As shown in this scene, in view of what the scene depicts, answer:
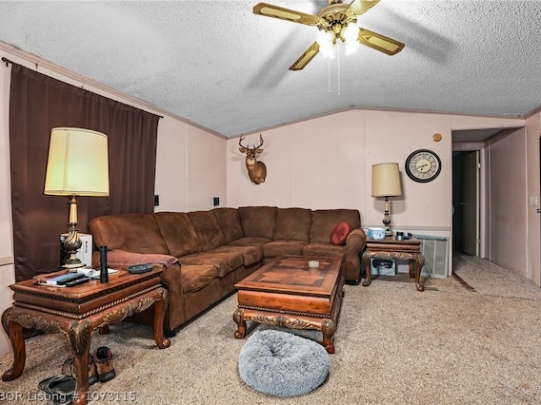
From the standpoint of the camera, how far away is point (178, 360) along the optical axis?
1929mm

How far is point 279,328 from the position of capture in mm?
2438

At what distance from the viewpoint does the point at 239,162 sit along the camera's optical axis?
16.7 ft

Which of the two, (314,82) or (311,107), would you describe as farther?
(311,107)

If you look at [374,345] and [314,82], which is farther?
[314,82]

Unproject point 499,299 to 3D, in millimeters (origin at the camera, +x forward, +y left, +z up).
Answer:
(3016, -2343, -997)

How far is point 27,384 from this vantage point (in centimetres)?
168

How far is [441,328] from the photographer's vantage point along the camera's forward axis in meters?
2.37

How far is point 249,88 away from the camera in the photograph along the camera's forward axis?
3266 millimetres

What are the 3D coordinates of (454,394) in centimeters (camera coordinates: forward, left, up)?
(157, -98, -102)

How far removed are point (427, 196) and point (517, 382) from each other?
2885mm

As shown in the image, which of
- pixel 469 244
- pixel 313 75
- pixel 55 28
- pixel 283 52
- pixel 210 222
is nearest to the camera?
pixel 55 28

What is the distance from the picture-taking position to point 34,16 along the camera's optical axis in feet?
5.93

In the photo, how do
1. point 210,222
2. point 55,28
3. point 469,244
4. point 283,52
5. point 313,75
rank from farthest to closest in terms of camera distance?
point 469,244
point 210,222
point 313,75
point 283,52
point 55,28

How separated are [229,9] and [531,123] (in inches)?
155

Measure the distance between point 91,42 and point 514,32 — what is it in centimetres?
297

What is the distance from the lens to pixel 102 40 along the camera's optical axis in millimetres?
2088

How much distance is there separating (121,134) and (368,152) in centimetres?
329

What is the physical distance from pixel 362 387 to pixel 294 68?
2188 millimetres

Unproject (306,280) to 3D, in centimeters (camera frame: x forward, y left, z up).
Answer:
(224, -27, -59)

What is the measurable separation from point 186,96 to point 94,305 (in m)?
2.40

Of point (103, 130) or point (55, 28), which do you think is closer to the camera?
point (55, 28)

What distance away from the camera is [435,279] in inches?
152
